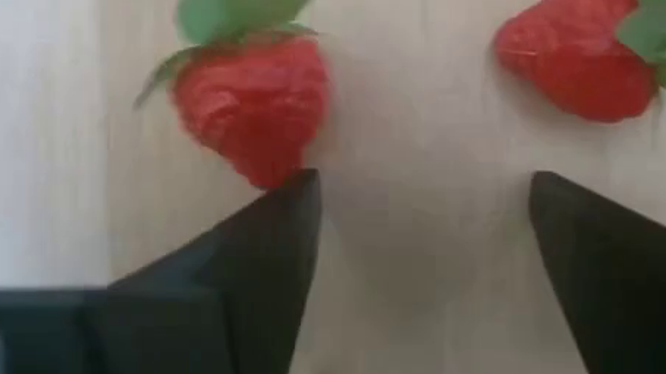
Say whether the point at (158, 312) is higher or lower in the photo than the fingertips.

The point at (158, 312) is lower in the photo.

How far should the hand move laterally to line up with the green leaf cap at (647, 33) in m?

Measured sideways from the fingers, the position of the green leaf cap at (647, 33) is 0.040 m right.

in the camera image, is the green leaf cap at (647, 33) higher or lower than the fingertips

In the camera image, the green leaf cap at (647, 33) appears higher than the fingertips.

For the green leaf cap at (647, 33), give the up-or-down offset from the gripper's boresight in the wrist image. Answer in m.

Looking through the wrist camera, the vertical separation between the gripper's forward line and the green leaf cap at (647, 33) is 0.039 m up.

